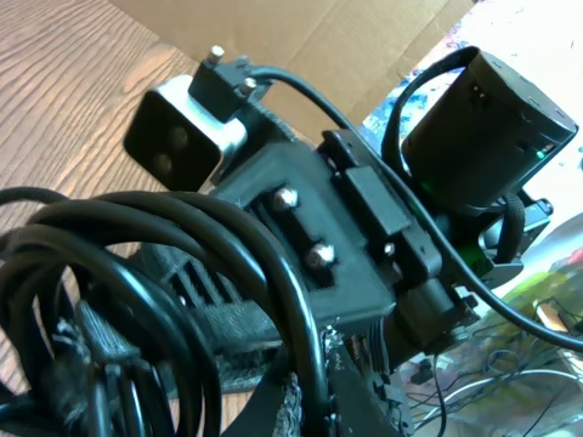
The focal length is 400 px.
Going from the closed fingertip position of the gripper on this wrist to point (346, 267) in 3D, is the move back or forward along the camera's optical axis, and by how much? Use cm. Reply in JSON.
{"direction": "forward", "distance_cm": 2.4}

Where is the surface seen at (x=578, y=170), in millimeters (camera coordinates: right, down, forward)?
(208, -35, 269)

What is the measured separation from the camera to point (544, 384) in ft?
4.27

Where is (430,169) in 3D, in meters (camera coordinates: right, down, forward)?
(0.067, -0.024, 0.186)

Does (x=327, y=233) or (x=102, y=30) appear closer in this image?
(x=327, y=233)

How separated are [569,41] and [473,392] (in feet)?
4.08

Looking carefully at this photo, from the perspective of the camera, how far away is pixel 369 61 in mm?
795

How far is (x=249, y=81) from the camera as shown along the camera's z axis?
16.4cm

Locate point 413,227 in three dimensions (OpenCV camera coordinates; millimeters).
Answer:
(43, 3, 136)

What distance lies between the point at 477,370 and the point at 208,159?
1587 millimetres

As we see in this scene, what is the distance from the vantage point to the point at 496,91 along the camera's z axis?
158 millimetres

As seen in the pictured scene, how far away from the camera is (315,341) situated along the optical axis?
0.08 m

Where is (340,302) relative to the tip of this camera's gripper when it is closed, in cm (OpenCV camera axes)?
(0.8, -1.0, 1.7)

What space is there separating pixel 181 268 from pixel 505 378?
1.57 meters

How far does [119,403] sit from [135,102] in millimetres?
548

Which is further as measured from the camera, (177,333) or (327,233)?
(327,233)

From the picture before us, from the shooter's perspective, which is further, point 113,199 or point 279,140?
point 279,140

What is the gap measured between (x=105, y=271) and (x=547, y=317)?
1.55 m

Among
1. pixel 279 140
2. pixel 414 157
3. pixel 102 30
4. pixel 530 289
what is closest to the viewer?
pixel 279 140

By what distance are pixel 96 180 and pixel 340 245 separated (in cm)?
38.1

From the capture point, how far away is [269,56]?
79.4 cm

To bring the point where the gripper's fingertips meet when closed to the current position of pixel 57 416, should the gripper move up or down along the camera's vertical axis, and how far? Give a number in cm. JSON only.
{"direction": "down", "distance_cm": 1.9}

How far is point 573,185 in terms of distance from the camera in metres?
0.27

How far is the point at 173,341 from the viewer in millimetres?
88

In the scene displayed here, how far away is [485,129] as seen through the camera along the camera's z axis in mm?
165

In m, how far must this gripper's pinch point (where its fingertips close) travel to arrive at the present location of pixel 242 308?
0.02

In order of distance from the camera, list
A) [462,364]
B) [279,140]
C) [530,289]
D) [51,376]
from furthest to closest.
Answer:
[462,364] > [530,289] > [279,140] > [51,376]
